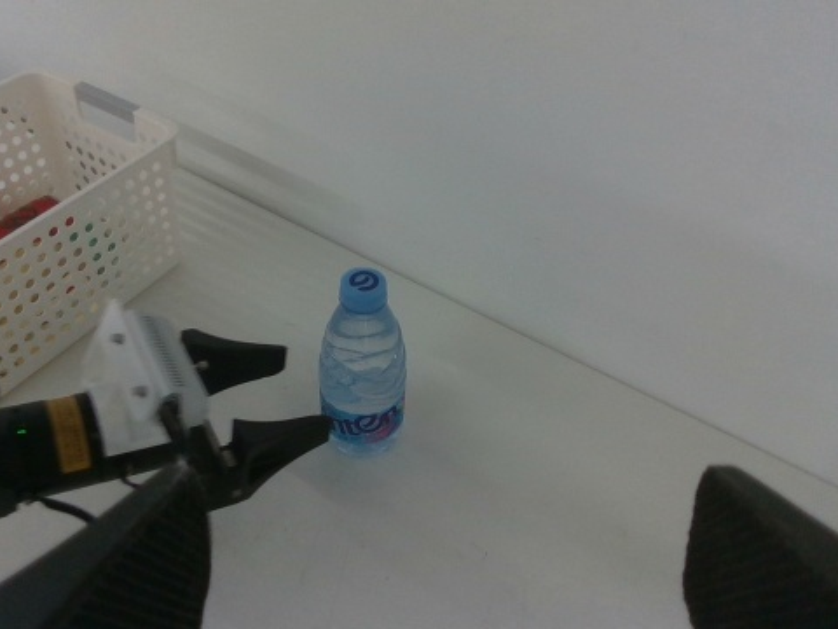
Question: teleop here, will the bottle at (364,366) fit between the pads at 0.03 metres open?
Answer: no

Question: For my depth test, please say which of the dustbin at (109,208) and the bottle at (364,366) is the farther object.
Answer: It would be the dustbin.

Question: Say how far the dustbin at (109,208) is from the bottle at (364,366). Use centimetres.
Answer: ~25.6 centimetres

